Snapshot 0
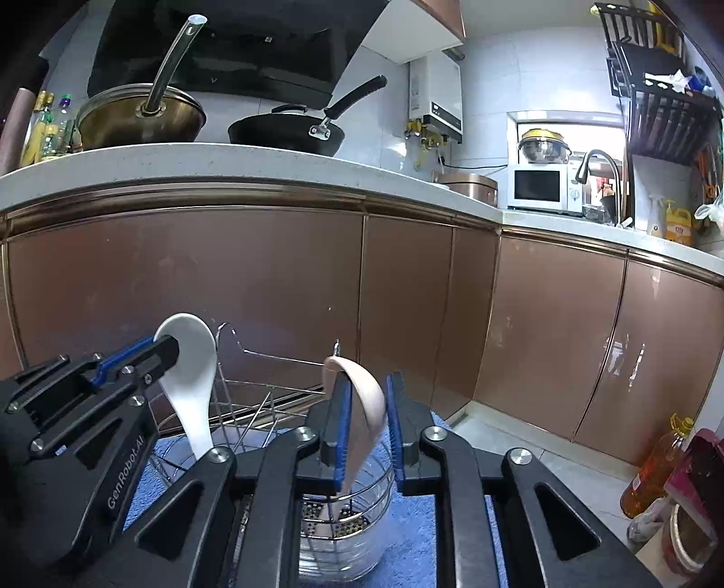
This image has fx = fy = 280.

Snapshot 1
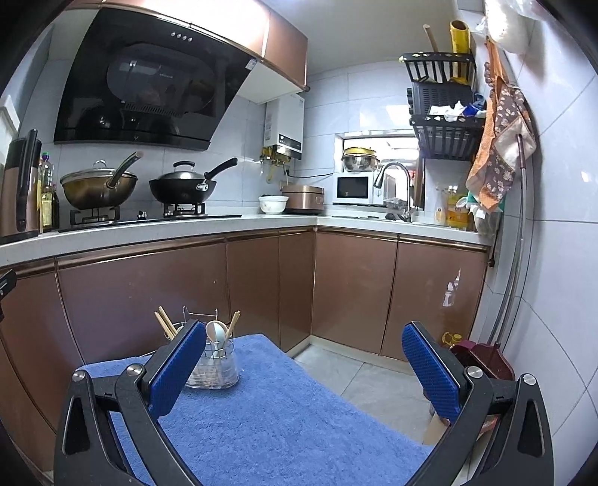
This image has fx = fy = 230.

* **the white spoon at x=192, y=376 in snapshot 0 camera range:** 5.5 in
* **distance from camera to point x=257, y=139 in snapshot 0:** 20.9 in
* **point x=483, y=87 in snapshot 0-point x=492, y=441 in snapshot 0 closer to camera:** point x=492, y=441 in snapshot 0
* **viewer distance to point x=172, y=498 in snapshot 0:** 1.7 in
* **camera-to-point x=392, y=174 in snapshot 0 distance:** 18.0 in
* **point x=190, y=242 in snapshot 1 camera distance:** 24.7 in
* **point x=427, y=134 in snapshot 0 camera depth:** 47.1 in
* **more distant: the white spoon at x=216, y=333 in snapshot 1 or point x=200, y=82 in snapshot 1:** point x=200, y=82 in snapshot 1
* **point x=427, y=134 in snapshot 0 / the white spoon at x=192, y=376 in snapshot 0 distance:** 57.5 in
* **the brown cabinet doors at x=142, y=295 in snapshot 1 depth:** 19.9 in
